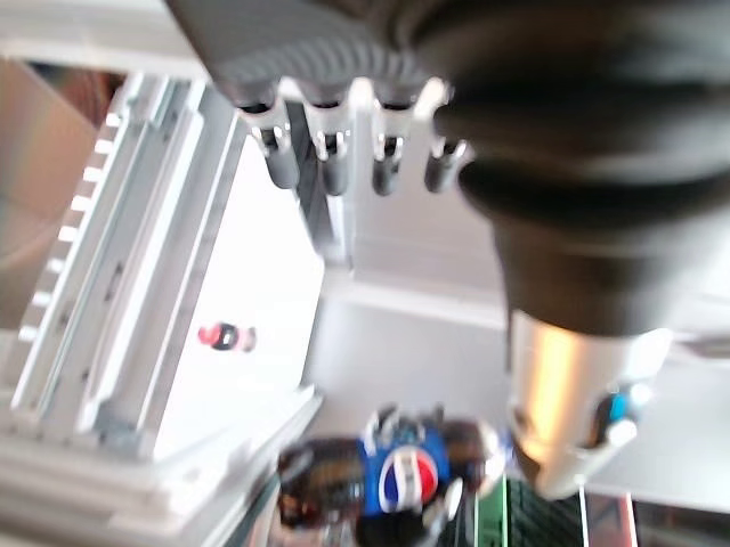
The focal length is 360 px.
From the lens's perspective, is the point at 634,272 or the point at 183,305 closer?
the point at 634,272

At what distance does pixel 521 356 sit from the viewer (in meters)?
0.101

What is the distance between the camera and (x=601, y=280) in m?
0.067

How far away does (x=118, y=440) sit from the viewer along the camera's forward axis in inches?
10.84

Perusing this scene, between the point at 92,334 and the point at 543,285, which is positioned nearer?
the point at 543,285

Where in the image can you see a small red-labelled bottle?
(225, 337)

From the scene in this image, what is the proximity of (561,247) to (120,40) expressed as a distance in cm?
34.0

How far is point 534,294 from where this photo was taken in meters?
0.080

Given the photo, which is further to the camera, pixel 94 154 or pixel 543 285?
pixel 94 154

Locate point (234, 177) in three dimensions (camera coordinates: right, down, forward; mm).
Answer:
(-138, -119, 361)

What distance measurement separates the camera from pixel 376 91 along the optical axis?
0.127m

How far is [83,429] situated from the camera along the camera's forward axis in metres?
0.273

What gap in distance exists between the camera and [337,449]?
0.331 m

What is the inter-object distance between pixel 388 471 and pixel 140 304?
26.1 cm

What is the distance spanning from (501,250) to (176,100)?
17.24 inches

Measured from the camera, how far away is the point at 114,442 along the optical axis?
0.903 feet

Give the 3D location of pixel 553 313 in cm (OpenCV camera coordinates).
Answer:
(4.1, 0.4, 8.0)
